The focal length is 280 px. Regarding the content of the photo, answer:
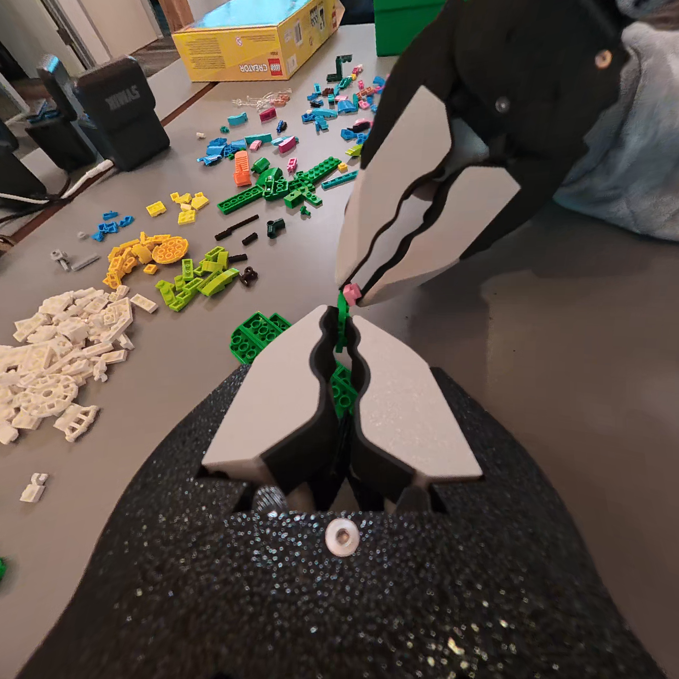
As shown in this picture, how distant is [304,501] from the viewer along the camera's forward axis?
0.14 metres

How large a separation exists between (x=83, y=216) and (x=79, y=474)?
0.29 meters

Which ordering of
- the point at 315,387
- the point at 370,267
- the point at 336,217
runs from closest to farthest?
the point at 315,387 < the point at 370,267 < the point at 336,217

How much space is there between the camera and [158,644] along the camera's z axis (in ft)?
0.13

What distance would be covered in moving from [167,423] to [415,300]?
0.18 meters

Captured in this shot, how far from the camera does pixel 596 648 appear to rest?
0.127ft

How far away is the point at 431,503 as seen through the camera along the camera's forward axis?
0.06 metres

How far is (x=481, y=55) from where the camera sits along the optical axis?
117 millimetres

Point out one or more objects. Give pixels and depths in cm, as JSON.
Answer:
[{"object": "pink brick", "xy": [352, 292], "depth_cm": 14.3}]

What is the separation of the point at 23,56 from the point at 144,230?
530.5 centimetres

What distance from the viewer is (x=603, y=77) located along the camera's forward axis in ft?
0.39

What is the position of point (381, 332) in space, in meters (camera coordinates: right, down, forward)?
(0.016, -0.003, 0.112)

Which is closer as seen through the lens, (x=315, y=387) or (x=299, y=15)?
(x=315, y=387)

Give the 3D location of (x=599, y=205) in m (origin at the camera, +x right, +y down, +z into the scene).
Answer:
(0.193, -0.100, 0.212)

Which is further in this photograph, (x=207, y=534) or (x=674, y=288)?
(x=674, y=288)

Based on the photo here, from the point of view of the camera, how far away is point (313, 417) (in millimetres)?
75

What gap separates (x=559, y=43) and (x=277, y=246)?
0.20 m

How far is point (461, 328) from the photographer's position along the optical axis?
18.7 centimetres
